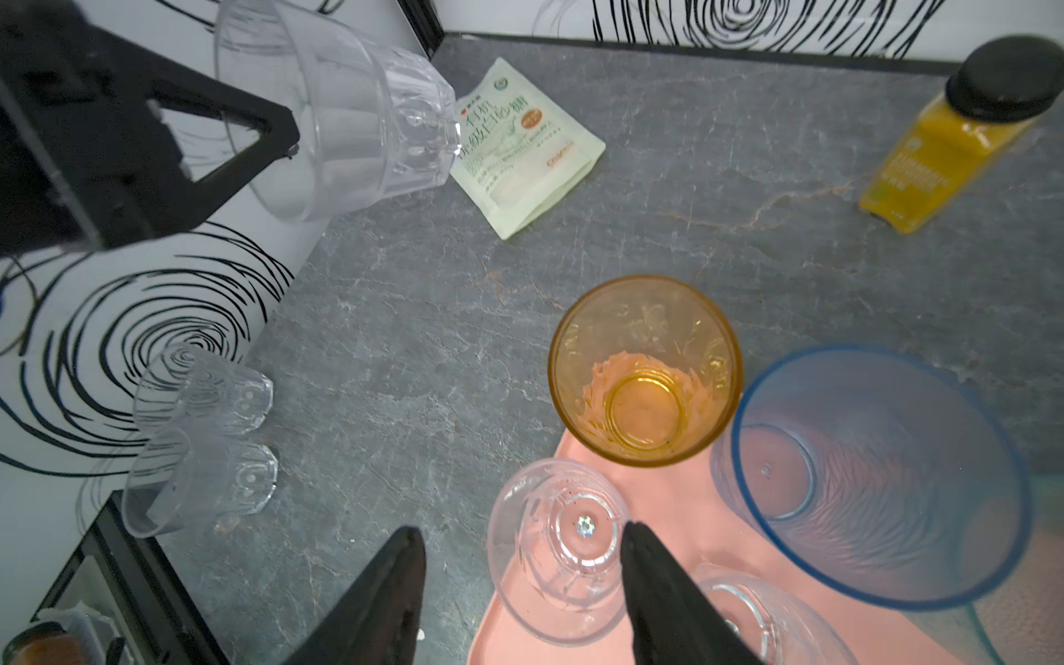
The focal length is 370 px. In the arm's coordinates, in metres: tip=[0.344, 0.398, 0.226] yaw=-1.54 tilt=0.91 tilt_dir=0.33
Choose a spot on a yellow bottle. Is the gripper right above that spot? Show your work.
Yellow bottle: pixel (921, 188)
Spot straight below the gripper: (616, 510)
Gap right in the picture ≈ 0.217 m
Gap up in the picture ≈ 0.179 m
Picture right, in the arm's axes = (cos(yaw), sin(yaw)) = (cos(-1.54), sin(-1.54)) = (0.031, -1.000)
Picture up, in the arm's axes = (-sin(yaw), cos(yaw)) = (1.000, 0.031)
Move = gap right * picture right + gap up * picture up = 0.217 * (0.031, -1.000) + 0.179 * (1.000, 0.031) = (0.186, -0.211) m
Goal = tip + move = (0.344, 0.398) + (0.186, -0.211) = (0.530, 0.187) m
Distance to move = sqrt(0.186^2 + (-0.211)^2) = 0.281 m
Lined up (within 0.02 m)? 0.281 >= 0.02, so no
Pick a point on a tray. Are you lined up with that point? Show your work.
Tray: pixel (670, 495)
Spot straight below the gripper: (616, 510)
Gap right in the picture ≈ 0.038 m
Gap up in the picture ≈ 0.010 m
Picture right, in the arm's axes = (cos(yaw), sin(yaw)) = (cos(-1.54), sin(-1.54)) = (0.031, -1.000)
Picture up, in the arm's axes = (-sin(yaw), cos(yaw)) = (1.000, 0.031)
Move = gap right * picture right + gap up * picture up = 0.038 * (0.031, -1.000) + 0.010 * (1.000, 0.031) = (0.011, -0.038) m
Goal = tip + move = (0.344, 0.398) + (0.011, -0.038) = (0.355, 0.360) m
Distance to move = sqrt(0.011^2 + (-0.038)^2) = 0.040 m
Lined up (within 0.02 m)? 0.040 >= 0.02, so no
